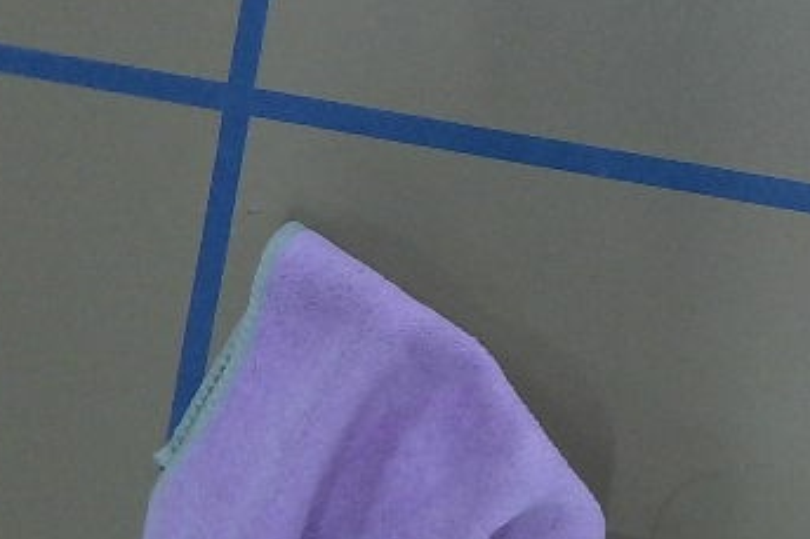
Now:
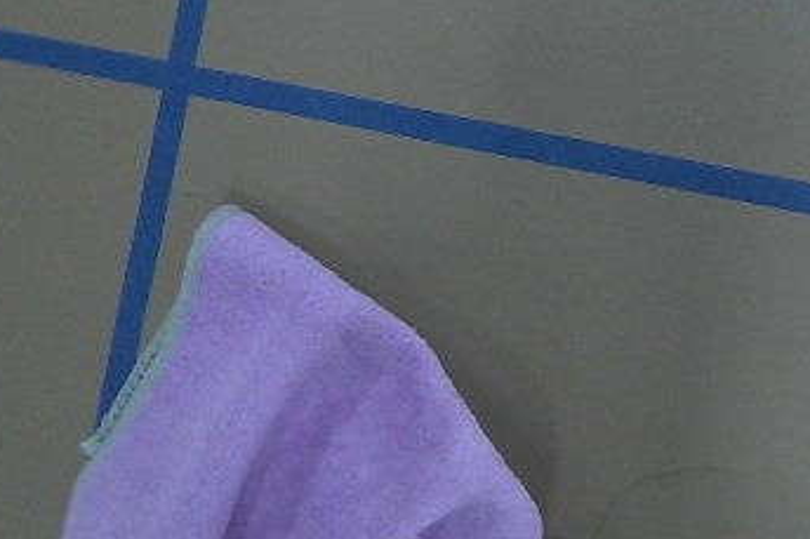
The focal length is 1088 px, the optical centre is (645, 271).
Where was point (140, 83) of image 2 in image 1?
[200, 105]
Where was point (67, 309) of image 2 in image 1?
[136, 325]
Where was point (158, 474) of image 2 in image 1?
[234, 482]
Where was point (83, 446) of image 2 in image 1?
[157, 456]
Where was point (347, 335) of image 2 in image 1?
[412, 346]
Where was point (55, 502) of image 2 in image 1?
[130, 510]
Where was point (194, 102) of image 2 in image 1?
[254, 123]
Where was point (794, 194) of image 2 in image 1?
out of view
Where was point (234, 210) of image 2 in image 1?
[299, 227]
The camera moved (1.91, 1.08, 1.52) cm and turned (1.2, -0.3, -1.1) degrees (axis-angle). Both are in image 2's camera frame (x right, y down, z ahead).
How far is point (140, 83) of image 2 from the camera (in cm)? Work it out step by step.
Same point in image 1: (200, 105)
Lens distortion: small
Without the rotation = (200, 105) rotated by (-1.2, 0.3, 1.1) degrees = (211, 120)
Disparity in x = 211 - 140 = 71 px
Pixels from centre = 211 - 645 = -434 px
Depth = (focal length * move right - pixels from centre * move ahead) / disparity = (1088 * 1.91 - (-434) * 1.52) / 71 = (2078.08 - (-659.68)) / 71 = 2737.76 / 71 = 38.6 cm
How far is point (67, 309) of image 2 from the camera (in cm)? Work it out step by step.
Same point in image 1: (136, 325)
Lens distortion: small
Without the rotation = (136, 325) rotated by (-1.2, 0.3, 1.1) degrees = (141, 338)
Disparity in x = 141 - 67 = 74 px
Pixels from centre = 141 - 645 = -504 px
Depth = (focal length * move right - pixels from centre * move ahead) / disparity = (1088 * 1.91 - (-504) * 1.52) / 74 = (2078.08 - (-766.08)) / 74 = 2844.16 / 74 = 38.4 cm
